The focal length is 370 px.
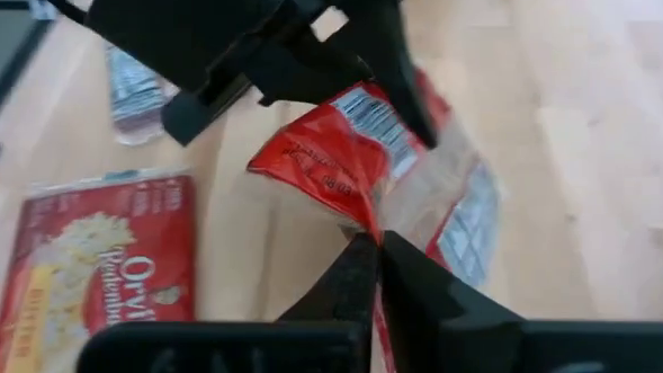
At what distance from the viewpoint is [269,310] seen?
205 mm

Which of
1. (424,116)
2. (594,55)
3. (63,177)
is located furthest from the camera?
(594,55)

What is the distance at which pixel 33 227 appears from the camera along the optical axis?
22.2 cm

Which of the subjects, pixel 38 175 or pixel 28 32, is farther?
pixel 28 32

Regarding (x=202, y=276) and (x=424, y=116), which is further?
(x=202, y=276)

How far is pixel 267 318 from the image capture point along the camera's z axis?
8.01 inches

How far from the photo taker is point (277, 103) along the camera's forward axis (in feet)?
0.907

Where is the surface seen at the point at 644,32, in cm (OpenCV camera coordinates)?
(26.3, -12.9, 29.7)

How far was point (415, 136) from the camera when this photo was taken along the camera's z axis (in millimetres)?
146

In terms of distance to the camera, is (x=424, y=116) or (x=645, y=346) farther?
(x=424, y=116)

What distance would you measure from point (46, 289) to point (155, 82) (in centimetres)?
15.6

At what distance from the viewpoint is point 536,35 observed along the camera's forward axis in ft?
0.987

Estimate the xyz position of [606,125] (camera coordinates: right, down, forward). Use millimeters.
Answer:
(197, -44, 255)

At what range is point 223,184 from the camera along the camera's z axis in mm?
245

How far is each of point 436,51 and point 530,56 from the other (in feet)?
0.249

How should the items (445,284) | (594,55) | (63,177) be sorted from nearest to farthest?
(445,284) < (63,177) < (594,55)

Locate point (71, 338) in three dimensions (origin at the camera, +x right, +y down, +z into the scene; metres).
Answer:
(-0.135, 0.079, 0.190)

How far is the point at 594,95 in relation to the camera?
268 millimetres

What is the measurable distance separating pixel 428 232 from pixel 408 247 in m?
0.045

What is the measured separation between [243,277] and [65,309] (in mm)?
94

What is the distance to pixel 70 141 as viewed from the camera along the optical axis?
268 mm

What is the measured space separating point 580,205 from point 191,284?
0.242 metres

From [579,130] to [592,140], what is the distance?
0.036 feet
